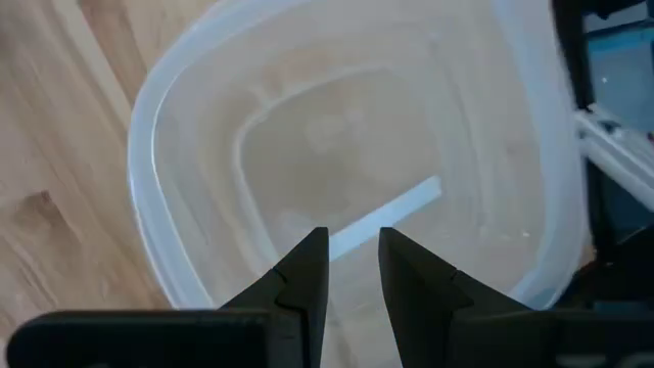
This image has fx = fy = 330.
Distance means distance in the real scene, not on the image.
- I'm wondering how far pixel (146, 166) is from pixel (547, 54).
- 23 centimeters
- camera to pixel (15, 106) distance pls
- 13 centimeters
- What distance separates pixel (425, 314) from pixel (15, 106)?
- 16 centimeters
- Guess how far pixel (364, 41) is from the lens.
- 16 centimeters
